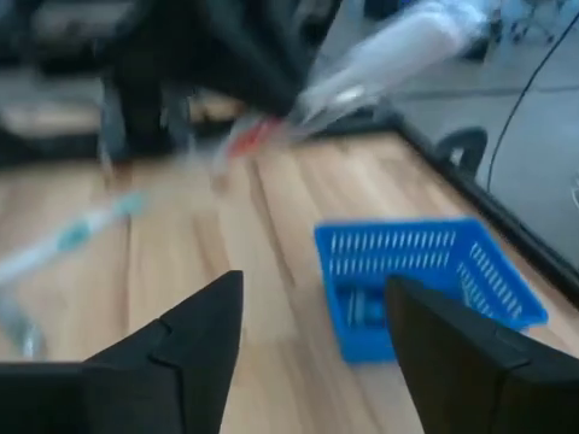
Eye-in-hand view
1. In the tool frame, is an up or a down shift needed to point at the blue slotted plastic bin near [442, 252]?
Down.
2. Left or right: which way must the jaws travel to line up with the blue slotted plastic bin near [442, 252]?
Right.
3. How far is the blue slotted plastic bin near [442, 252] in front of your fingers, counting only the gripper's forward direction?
235 mm.
